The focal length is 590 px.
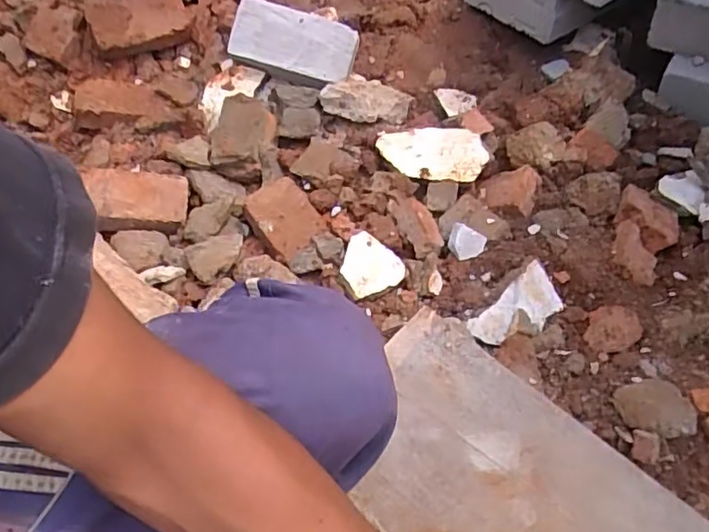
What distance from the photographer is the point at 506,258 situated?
32.12 inches

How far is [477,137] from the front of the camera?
917 millimetres

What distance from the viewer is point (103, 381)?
251 millimetres

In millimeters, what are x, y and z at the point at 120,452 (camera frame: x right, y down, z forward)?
(-105, 84, 268)

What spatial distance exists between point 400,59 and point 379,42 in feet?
0.165

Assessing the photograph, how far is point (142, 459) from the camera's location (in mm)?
275

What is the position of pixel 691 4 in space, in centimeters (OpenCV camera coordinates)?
(50.4, -39.1, 86.4)

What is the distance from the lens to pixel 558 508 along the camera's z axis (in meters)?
0.567

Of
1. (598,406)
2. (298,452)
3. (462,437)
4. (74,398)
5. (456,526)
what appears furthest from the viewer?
(598,406)

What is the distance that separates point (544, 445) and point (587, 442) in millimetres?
47

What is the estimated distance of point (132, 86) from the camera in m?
1.028

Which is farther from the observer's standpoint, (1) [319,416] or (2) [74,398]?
(1) [319,416]

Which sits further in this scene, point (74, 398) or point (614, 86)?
point (614, 86)

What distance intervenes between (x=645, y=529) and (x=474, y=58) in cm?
81.2

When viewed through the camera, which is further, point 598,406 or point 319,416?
point 598,406

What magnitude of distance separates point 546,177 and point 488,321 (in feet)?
0.850

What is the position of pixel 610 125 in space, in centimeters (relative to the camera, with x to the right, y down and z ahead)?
(41.3, -22.7, 93.7)

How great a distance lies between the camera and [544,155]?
2.951 feet

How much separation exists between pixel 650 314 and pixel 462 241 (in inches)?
10.66

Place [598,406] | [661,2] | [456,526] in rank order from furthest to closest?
[661,2] > [598,406] > [456,526]

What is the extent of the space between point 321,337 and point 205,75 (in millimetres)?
794

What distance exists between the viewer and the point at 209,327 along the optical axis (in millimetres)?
390

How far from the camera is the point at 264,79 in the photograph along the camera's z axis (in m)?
1.013
